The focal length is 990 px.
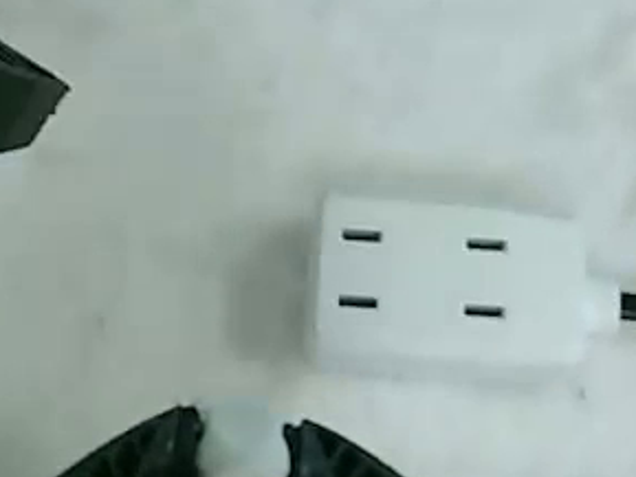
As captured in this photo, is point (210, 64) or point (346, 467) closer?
point (346, 467)

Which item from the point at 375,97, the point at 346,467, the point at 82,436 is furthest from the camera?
the point at 375,97

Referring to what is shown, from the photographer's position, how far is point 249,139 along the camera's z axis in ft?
0.645

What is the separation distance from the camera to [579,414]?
0.181 meters

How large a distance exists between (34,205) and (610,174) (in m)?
0.112

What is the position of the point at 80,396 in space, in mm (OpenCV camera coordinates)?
(-44, 29, 179)

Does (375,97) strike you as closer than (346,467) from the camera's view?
No

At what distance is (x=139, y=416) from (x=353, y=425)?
0.039m

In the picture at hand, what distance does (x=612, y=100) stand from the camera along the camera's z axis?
20.2cm

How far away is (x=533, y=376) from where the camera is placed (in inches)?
7.10

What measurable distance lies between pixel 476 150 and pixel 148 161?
2.52 inches

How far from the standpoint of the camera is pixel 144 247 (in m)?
0.189

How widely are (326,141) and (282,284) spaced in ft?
0.100

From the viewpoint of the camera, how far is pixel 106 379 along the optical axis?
18.0 centimetres

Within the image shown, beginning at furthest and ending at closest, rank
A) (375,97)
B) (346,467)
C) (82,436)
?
1. (375,97)
2. (82,436)
3. (346,467)

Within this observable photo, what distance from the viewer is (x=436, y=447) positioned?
0.586 feet

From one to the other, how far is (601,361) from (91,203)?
10.1 cm

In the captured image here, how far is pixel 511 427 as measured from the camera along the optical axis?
0.591 feet

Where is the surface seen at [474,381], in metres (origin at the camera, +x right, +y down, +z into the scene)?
(0.029, 0.026, 0.182)

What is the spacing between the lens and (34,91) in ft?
0.422

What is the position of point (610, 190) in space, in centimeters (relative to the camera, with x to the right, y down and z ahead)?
(5.7, -0.9, 19.6)

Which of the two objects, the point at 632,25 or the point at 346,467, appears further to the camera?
the point at 632,25
